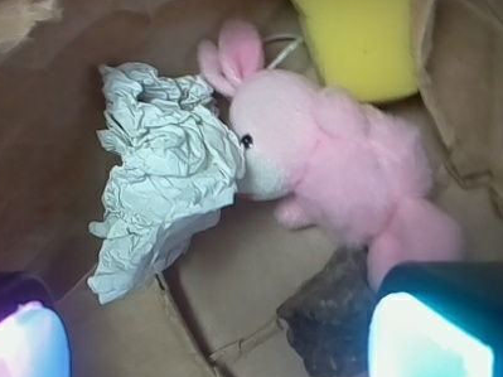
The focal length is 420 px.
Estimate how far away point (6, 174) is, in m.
0.140
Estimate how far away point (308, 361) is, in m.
0.124
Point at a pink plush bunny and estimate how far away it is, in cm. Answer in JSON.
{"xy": [347, 168], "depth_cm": 11.4}
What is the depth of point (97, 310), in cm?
16.1
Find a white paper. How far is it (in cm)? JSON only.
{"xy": [179, 173], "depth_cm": 11.6}
